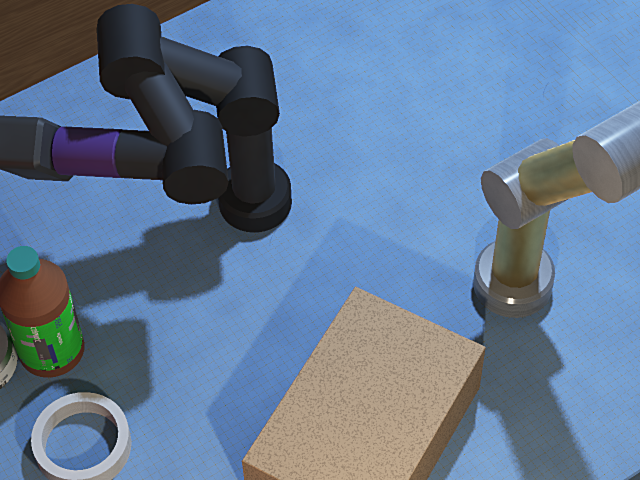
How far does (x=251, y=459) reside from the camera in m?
1.41

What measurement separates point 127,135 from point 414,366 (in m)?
0.35

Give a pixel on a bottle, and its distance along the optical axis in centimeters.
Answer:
(40, 314), 146.3 centimeters

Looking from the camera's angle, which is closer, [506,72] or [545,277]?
[545,277]

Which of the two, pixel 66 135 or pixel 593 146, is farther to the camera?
pixel 66 135

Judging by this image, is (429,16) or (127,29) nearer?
(127,29)

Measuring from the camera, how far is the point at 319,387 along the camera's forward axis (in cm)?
145.3

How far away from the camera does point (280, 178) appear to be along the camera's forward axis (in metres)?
1.66

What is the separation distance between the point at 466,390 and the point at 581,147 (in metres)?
0.32

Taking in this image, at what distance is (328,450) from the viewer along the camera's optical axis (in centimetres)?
141.5

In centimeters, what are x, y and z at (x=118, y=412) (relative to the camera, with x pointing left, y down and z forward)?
(20.1, 17.2, 150.9)

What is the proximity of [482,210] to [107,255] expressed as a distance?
1.359 feet

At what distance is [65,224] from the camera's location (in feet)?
5.47

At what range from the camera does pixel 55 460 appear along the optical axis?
150.8 centimetres

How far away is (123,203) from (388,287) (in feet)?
1.03

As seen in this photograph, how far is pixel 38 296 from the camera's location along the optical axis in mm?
1456

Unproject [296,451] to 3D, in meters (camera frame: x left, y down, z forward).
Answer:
(0.022, 0.198, 1.415)

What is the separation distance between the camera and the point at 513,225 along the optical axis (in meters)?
1.45
